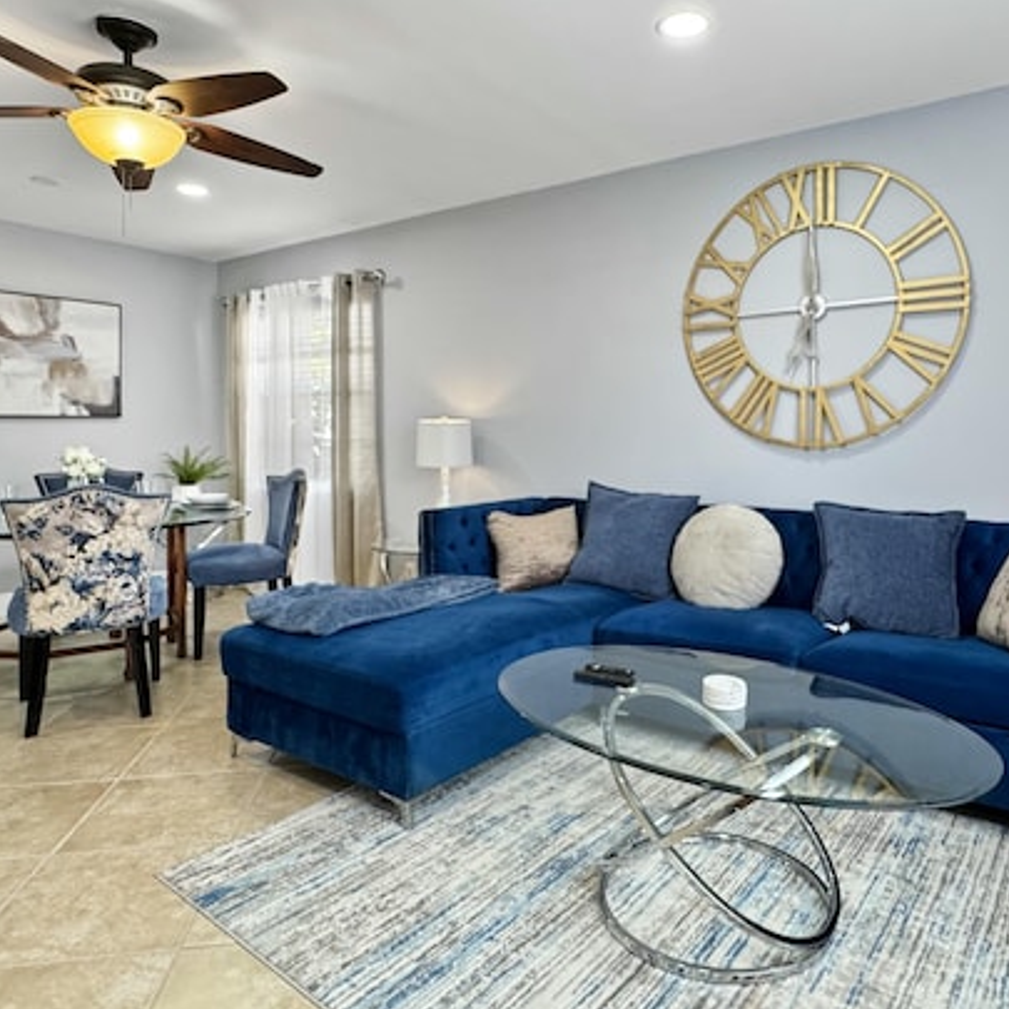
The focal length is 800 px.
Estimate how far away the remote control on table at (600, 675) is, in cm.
224.9
